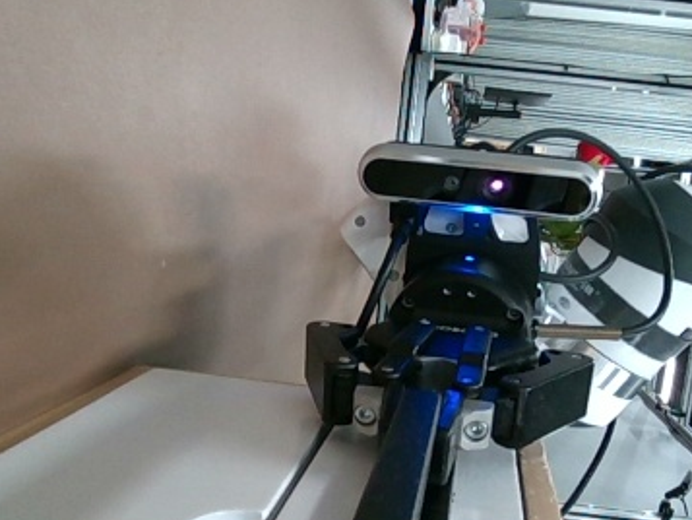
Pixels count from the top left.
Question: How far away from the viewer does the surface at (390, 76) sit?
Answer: 131.3 cm

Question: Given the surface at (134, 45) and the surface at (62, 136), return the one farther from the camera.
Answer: the surface at (134, 45)

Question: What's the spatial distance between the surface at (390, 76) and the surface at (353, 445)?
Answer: 109.7 cm

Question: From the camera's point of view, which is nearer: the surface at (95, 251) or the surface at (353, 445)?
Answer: the surface at (353, 445)

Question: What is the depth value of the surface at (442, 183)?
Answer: 32.1 cm

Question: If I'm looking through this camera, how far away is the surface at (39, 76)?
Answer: 29.8 cm

